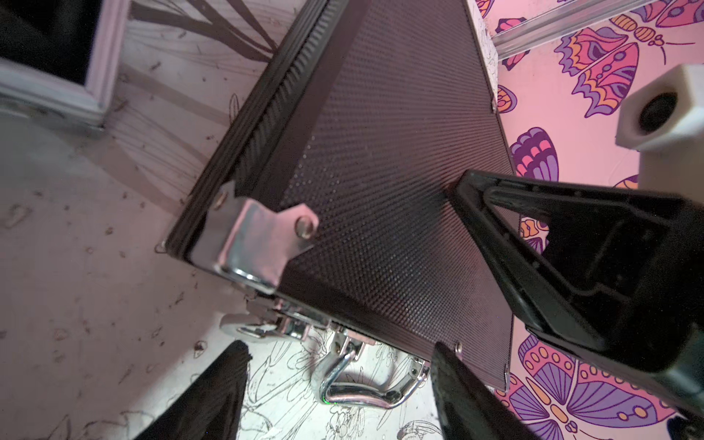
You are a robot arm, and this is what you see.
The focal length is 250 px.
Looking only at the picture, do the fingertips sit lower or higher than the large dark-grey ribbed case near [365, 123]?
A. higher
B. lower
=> B. lower
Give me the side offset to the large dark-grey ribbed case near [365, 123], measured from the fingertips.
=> 0.9 centimetres to the right
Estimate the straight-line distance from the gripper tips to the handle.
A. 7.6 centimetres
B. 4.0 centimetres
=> A. 7.6 centimetres
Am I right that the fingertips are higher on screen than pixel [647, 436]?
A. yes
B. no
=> A. yes
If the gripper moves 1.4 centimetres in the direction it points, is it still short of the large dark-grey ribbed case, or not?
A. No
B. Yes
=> B. Yes
